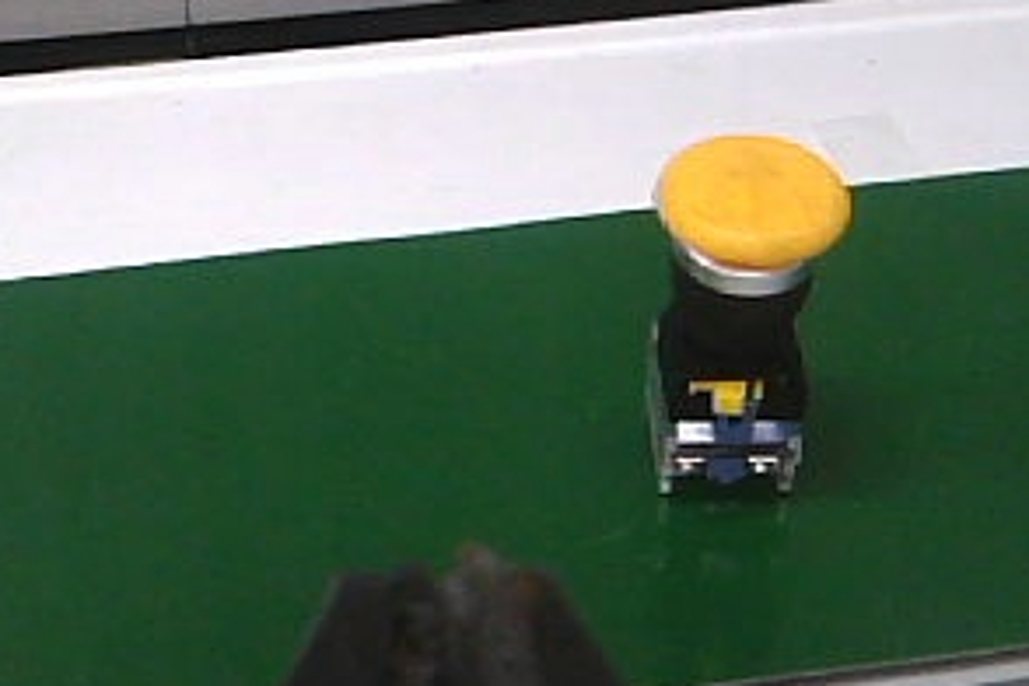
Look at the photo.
> How broad is the yellow button? Tell me briefly.
About 37 millimeters, judging by the image.
> Can you tell how far the yellow button is from the camera? Tell me briefly.
Approximately 339 millimeters.
